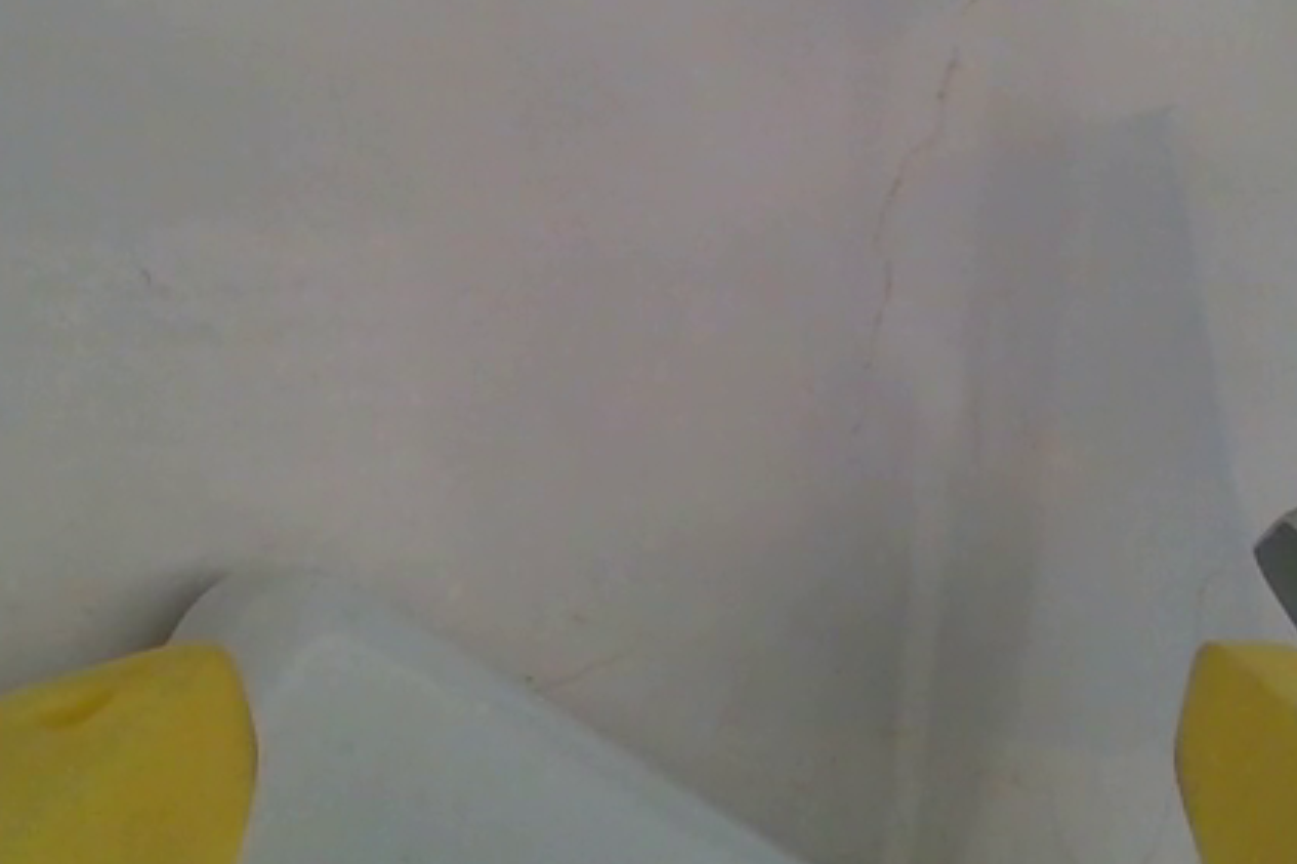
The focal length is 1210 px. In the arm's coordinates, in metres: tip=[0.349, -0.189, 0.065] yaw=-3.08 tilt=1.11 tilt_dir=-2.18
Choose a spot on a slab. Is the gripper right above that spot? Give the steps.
Slab: pixel (477, 828)
Where the gripper would land: (440, 703)
Offset right in the picture ≈ 0.004 m
Offset up in the picture ≈ -0.011 m
Picture right, in the arm's axes = (cos(yaw), sin(yaw)) = (cos(-3.08), sin(-3.08)) = (-0.998, -0.062)
Picture up, in the arm's axes = (-sin(yaw), cos(yaw)) = (0.062, -0.998)
Move = offset right * picture right + offset up * picture up = 0.004 * (-0.998, -0.062) + (-0.011) * (0.062, -0.998) = (-0.005, 0.011) m
Goal = tip + move = (0.349, -0.189) + (-0.005, 0.011) = (0.344, -0.178) m
Distance to move = sqrt((-0.005)^2 + 0.011^2) = 0.012 m
Lined up (within 0.02 m)? 0.012 < 0.02, so yes
